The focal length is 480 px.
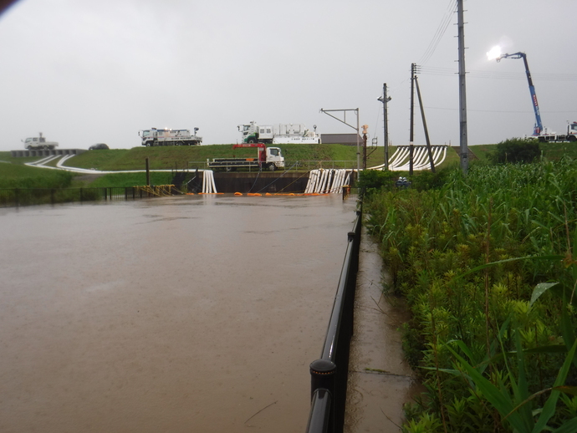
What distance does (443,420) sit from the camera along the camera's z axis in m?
1.86

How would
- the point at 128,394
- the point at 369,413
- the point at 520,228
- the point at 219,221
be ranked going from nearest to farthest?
the point at 369,413 → the point at 128,394 → the point at 520,228 → the point at 219,221

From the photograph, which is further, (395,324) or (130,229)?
(130,229)

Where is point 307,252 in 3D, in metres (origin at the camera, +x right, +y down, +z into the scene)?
(0.36, 0.69, 9.31)

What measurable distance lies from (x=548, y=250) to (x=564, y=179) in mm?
3199

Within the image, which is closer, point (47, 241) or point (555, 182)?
point (555, 182)

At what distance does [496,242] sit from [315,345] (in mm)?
1929

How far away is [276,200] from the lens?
28.2 m

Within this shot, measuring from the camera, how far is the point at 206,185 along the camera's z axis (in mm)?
40344

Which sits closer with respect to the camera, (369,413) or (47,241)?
(369,413)

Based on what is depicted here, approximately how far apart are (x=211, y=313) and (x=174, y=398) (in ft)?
6.37

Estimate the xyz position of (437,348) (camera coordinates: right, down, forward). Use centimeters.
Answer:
(70, 62, 226)

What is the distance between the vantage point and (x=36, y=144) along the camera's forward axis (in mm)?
65500

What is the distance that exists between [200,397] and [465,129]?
53.7 feet

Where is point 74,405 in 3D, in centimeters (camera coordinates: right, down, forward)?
(-148, 131, 335)

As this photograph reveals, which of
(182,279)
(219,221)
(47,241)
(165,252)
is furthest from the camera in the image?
(219,221)

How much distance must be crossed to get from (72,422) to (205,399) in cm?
86

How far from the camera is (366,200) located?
1539cm

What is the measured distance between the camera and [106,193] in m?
32.3

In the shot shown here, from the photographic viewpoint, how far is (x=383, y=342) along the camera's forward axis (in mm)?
3971

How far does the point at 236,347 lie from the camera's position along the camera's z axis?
14.3ft

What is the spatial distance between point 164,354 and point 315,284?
2.82m

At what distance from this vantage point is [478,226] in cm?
524
